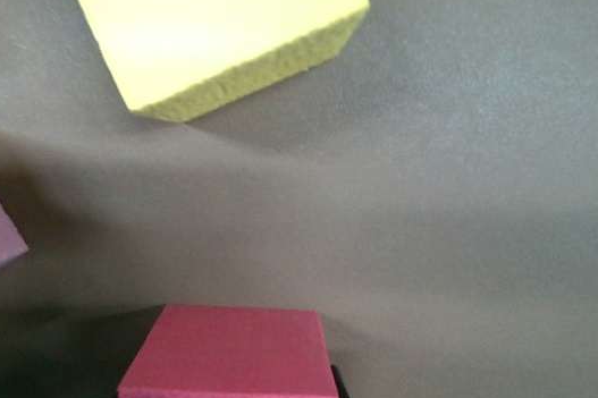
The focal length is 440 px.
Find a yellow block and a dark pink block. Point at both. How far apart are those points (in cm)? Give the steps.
Yellow block: at (198, 28), depth ≈ 9.6 cm
Dark pink block: at (228, 395), depth ≈ 11.2 cm
Difference in the image plane ≈ 8.7 cm
Depth difference = 11.2 − 9.6 = 1.6 cm
Total distance = √(difference in the image plane² + depth difference²) = √(8.7² + 1.6²) = 8.8 cm
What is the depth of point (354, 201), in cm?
16.0
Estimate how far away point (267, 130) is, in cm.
15.6
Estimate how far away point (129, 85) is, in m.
0.098
